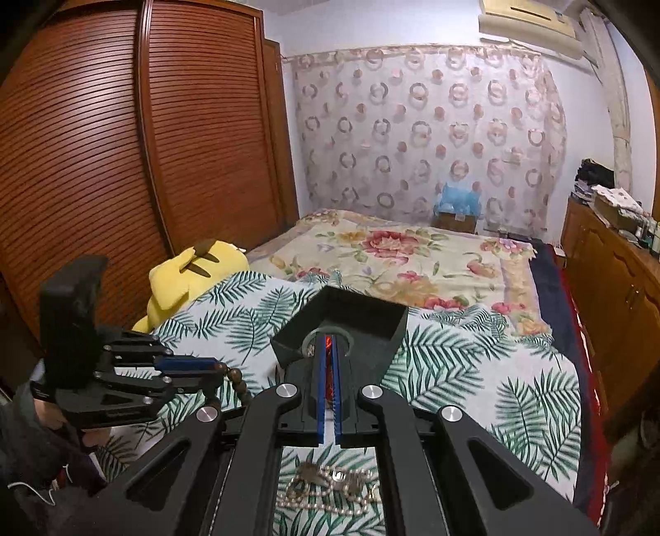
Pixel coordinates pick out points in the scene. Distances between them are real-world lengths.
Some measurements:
Going straight from the point at (x=128, y=146) to the point at (x=416, y=387) covers 42.8 in.
Along the camera's viewing axis, the point at (x=416, y=387) is 10.7 in out.
The point at (x=459, y=128) appears at a camera distance of 58.9 in.
Between the point at (x=154, y=391) and the point at (x=356, y=260), the greater distance from the camera belongs to the point at (x=356, y=260).
The real-world distance between the point at (x=154, y=391) and the point at (x=388, y=261) is approximately 40.6 in.
